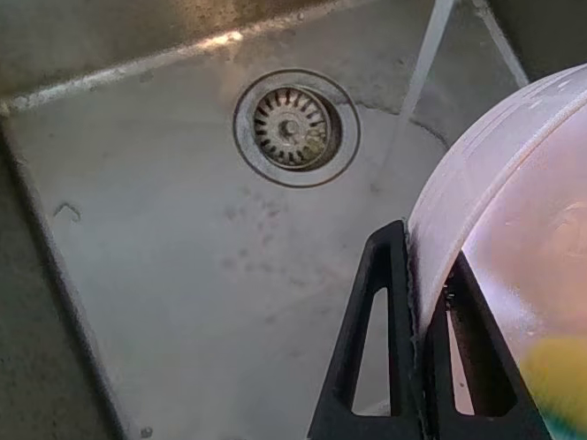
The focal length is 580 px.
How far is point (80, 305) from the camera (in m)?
0.47
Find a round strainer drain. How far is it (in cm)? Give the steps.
Location: (297, 117)
Edges: (233, 128), (358, 128)
Size in pixels = 358 − 233 = 125 px
True size ≈ 11.6 cm
Distance from the camera = focal length × true size ÷ size in pixels = 580 × 11.6 ÷ 125 = 53.8 cm
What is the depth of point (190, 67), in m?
0.53
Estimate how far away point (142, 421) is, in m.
0.45
